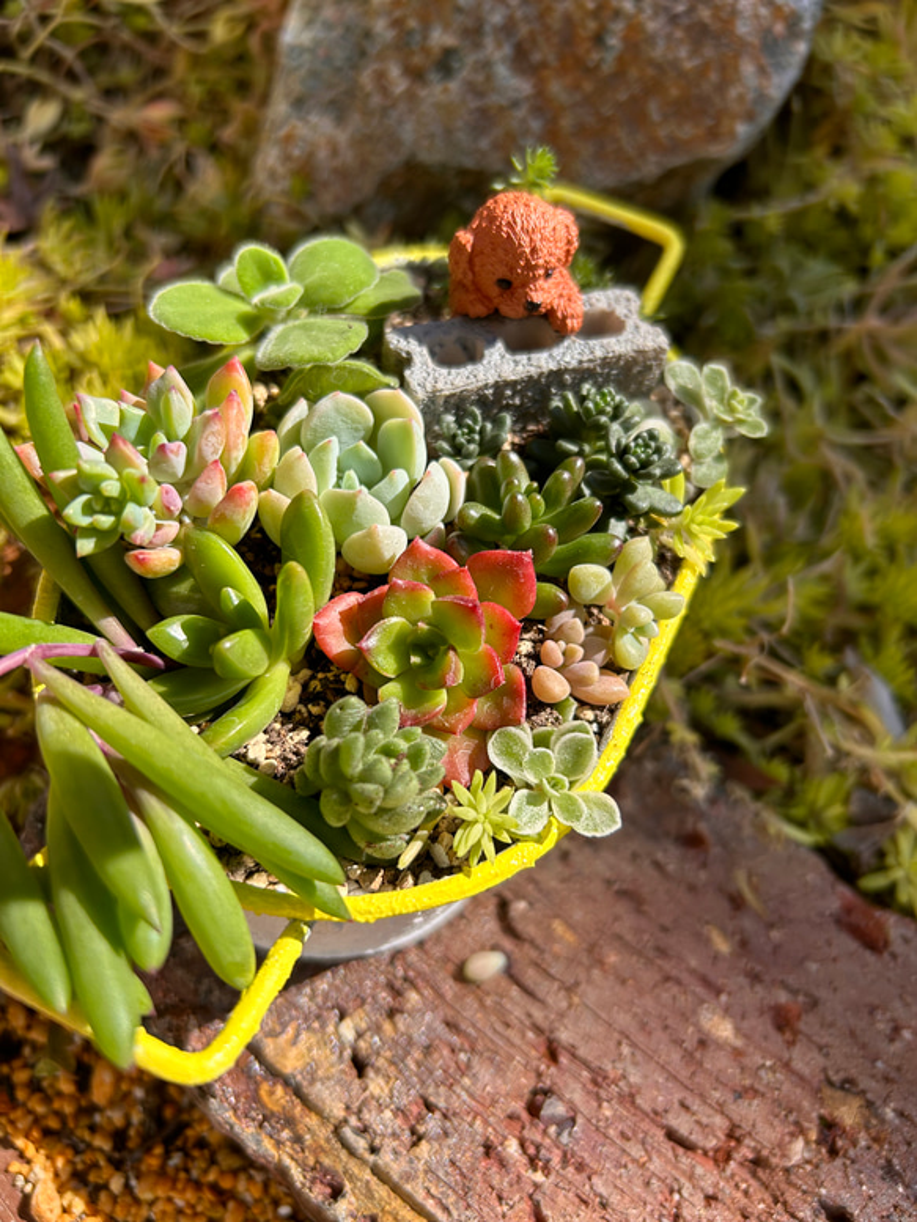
* **the red-tipped succulent rosette depth:** 19.3 centimeters
* **the miniature concrete block @ (526, 359) depth value:** 22.3 centimeters
* **depth reading for point (359, 449):** 20.5 centimeters
* **point (40, 1046) depth from viewpoint:** 23.6 centimeters
